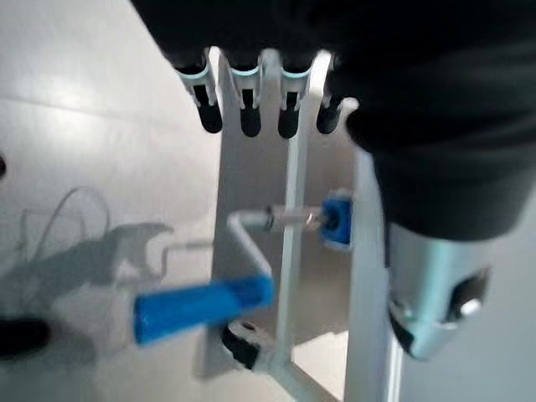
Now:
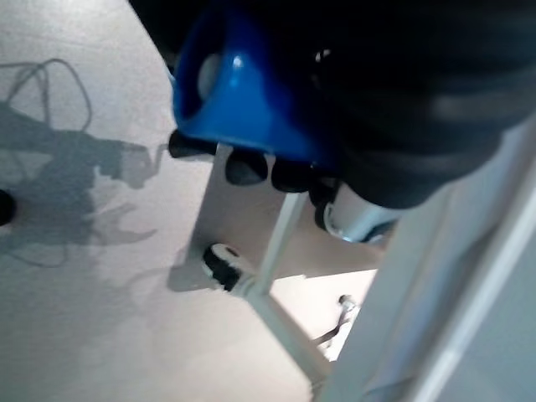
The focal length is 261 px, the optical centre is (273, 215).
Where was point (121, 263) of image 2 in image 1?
[147, 365]
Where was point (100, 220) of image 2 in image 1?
[123, 329]
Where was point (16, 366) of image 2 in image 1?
out of view
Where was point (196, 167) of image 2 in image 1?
[198, 258]
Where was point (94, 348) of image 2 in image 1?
out of view
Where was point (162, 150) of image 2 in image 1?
[166, 252]
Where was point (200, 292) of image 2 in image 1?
[227, 376]
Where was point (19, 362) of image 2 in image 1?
out of view
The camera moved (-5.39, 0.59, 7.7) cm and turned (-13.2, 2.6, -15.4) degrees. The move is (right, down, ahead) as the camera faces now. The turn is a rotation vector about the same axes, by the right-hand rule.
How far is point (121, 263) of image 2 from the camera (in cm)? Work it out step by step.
Same point in image 1: (147, 365)
Lens distortion: small
Corrected for the turn = (147, 365) rotated by (13.2, -2.6, 15.4) degrees = (118, 260)
Disparity in x = 118 - 121 = -3 px, too small to triangulate
Depth by eye ≈ 55.5 cm
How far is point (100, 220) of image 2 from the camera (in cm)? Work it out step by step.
Same point in image 1: (123, 329)
Lens distortion: small
Corrected for the turn = (123, 329) rotated by (13.2, -2.6, 15.4) degrees = (99, 223)
Disparity in y = 223 - 220 = 3 px, too small to triangulate
Depth by eye ≈ 50.5 cm
